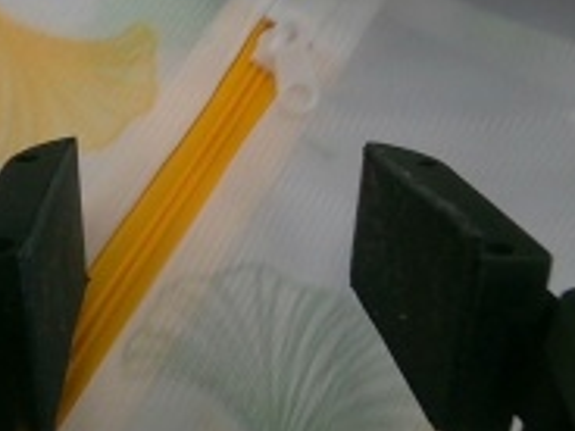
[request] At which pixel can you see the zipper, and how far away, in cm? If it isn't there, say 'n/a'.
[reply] (167, 213), 12.8 cm
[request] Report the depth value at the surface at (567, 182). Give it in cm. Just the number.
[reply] 16.1
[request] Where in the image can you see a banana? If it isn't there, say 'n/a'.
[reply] n/a
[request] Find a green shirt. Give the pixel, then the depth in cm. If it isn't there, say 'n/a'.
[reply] n/a
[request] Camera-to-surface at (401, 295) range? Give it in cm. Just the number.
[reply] 9.4
